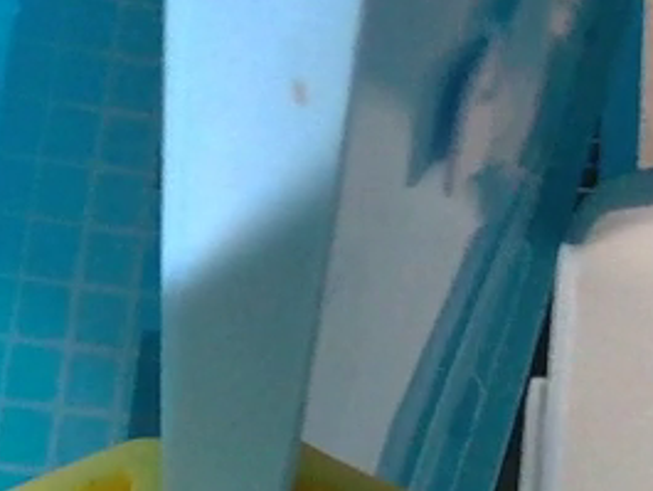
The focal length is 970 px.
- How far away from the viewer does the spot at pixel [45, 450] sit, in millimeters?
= 584
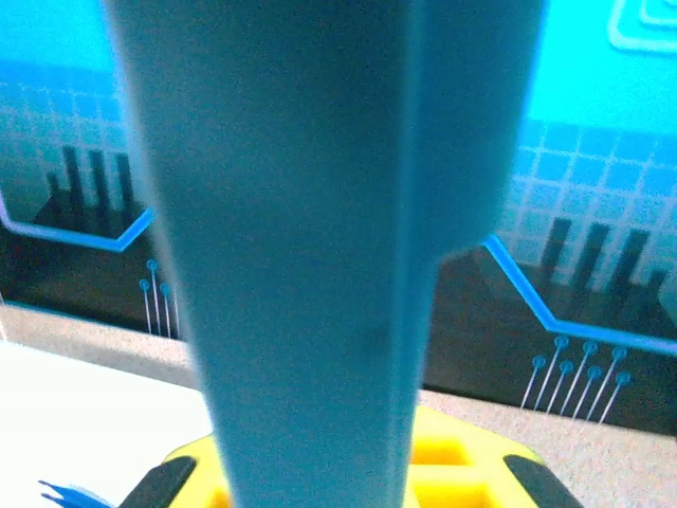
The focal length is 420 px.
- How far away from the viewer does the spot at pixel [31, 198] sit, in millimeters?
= 641
